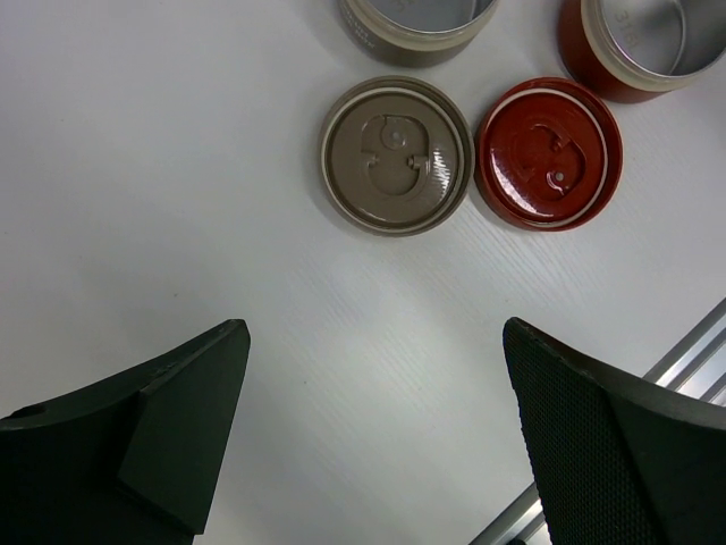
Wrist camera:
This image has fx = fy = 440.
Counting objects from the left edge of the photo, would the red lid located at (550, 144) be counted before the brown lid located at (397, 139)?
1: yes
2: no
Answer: 2: no
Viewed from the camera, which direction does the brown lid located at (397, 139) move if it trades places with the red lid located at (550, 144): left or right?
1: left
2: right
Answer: 2: right
